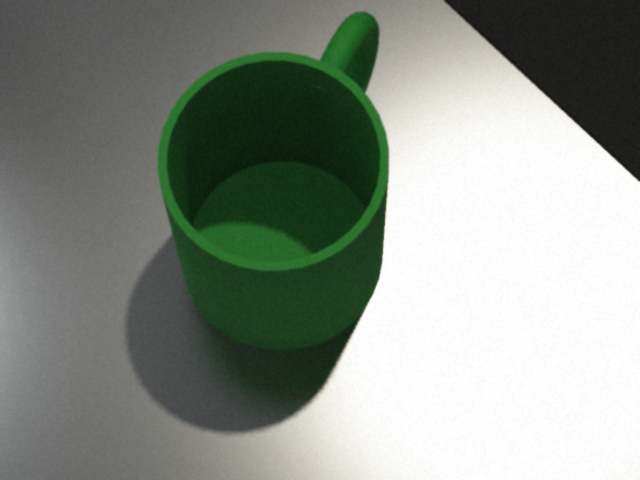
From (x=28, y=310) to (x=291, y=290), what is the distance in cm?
12.4

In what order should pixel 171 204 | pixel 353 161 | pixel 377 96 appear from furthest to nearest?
pixel 377 96, pixel 353 161, pixel 171 204

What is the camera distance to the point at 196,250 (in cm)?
63.9

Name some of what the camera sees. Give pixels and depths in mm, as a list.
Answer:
- mug (280,190): 737 mm

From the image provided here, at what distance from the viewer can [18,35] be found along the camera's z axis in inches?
29.95

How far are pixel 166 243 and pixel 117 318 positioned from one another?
33mm

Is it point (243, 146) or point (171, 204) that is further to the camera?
point (243, 146)

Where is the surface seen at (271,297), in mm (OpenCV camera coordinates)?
(-16, 19, 656)

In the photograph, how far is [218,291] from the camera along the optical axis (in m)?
0.670

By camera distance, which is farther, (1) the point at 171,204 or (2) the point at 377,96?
(2) the point at 377,96

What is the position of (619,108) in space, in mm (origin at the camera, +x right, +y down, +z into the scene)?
(211, -92, 1415)

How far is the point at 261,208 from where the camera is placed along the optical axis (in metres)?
0.735

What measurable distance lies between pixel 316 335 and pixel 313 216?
0.048 metres

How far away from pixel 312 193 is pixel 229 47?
0.221 feet

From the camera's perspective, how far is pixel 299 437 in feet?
2.340

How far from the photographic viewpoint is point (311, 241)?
28.77 inches

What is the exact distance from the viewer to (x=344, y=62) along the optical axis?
66.3 cm

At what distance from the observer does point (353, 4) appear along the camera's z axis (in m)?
0.763
